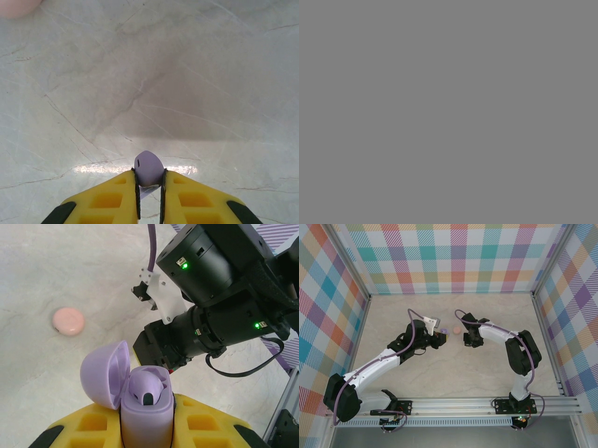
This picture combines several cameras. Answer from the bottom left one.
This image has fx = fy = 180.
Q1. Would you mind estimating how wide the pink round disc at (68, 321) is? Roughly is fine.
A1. 5 cm

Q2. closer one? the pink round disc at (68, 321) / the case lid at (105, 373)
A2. the case lid

